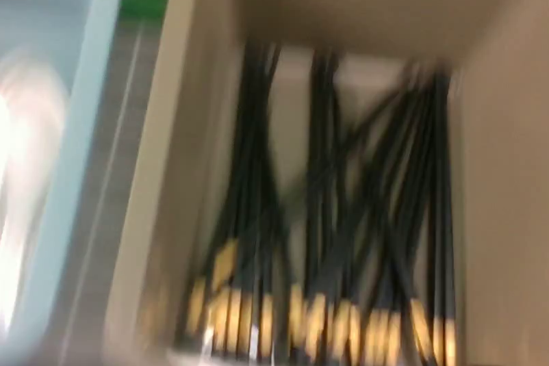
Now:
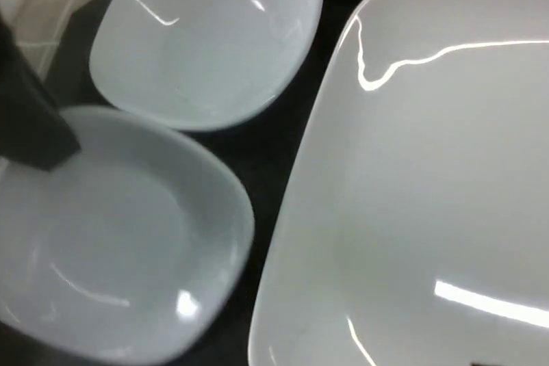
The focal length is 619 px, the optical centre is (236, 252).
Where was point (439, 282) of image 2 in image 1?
out of view
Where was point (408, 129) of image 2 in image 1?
out of view
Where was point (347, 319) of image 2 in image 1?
out of view
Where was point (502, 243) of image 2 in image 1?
out of view
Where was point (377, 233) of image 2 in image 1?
out of view
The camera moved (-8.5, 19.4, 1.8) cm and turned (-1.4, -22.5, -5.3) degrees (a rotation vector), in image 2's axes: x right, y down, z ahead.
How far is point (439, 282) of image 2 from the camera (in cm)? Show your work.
In image 1: out of view, so can't triangulate
Depth by eye ≈ 29.9 cm
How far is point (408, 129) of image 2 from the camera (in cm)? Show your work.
In image 1: out of view, so can't triangulate
Depth by eye ≈ 32.6 cm
